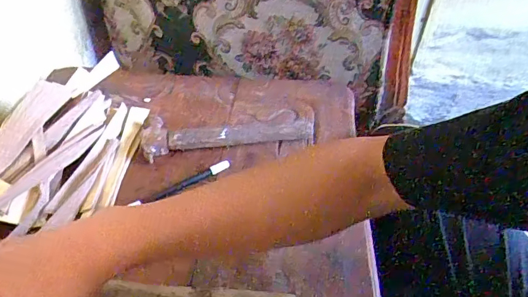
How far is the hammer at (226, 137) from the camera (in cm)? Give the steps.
Opposite edges: (140, 146), (311, 122)
True size across the line of sight ~ 22.0 cm
Size in pixels = sqrt((311 - 140)**2 + (146 - 122)**2) = 173 px
Focal length ~ 440 px
Distance from the camera = focal length * true size / size in pixels = 440 * 22.0 / 173 = 56.0 cm
